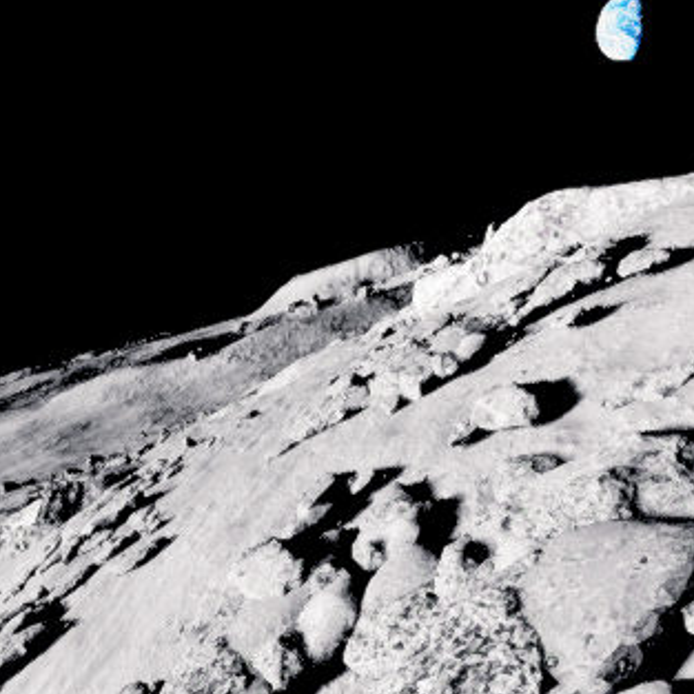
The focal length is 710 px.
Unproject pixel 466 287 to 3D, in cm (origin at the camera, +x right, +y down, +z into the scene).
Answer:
(397, -195, 2355)

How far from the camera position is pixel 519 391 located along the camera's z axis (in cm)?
876

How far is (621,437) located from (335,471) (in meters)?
5.69

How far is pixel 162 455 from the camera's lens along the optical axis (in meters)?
29.5

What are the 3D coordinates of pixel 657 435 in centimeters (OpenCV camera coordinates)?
(275, 80, 627)

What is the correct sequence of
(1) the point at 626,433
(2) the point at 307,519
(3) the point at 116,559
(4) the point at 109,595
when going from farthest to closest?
(3) the point at 116,559 → (4) the point at 109,595 → (2) the point at 307,519 → (1) the point at 626,433

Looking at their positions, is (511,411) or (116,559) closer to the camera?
(511,411)

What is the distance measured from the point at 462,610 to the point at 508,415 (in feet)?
10.8

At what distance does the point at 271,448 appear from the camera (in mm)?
14805

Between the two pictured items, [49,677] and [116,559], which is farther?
[116,559]

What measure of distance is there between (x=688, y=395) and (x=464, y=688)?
151 inches

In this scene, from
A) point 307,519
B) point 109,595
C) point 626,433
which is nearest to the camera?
point 626,433

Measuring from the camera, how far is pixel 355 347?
29.7m

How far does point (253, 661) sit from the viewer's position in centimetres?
712

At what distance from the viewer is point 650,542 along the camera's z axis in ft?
17.2

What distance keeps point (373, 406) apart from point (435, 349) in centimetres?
172

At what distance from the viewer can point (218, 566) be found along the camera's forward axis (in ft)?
35.4

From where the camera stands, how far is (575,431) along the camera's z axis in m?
7.87

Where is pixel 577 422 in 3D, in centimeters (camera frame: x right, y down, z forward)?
(260, 87, 800)

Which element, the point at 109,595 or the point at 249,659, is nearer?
the point at 249,659

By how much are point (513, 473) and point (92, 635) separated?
7822 millimetres

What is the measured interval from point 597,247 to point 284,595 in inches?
367

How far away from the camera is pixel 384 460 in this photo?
10.6 meters
